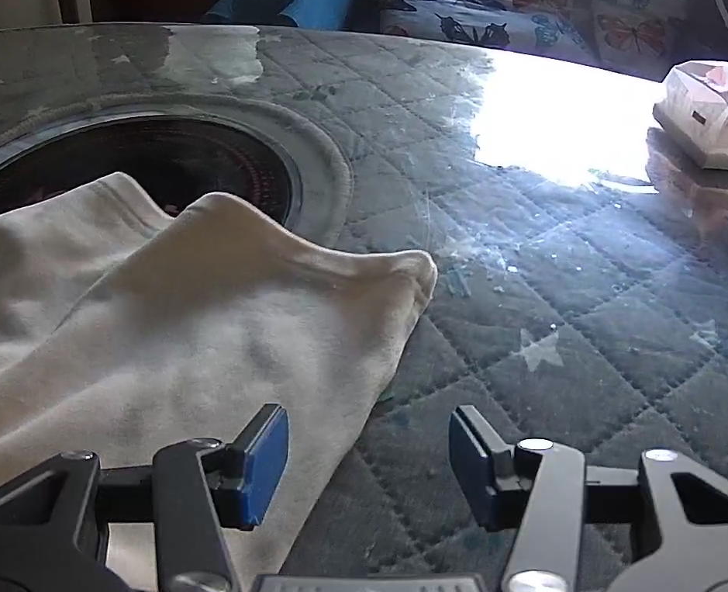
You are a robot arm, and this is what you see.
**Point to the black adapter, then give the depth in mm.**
This image doesn't seem to have a black adapter in it.

**Find the distance between the garment located at (96,339) and the camera. Answer in a sentence.**
The camera is 214 mm from the garment located at (96,339).

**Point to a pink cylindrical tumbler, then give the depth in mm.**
I can't spot any pink cylindrical tumbler.

**Can you see the round inset? Reply YES or NO.**
YES.

**What depth would a depth sensor at the camera report for pixel (111,420)? Answer in a sentence.**
It's about 189 mm away.

**Distance of pixel (381,170) from camera < 760 mm? Reply YES or NO.**
YES.

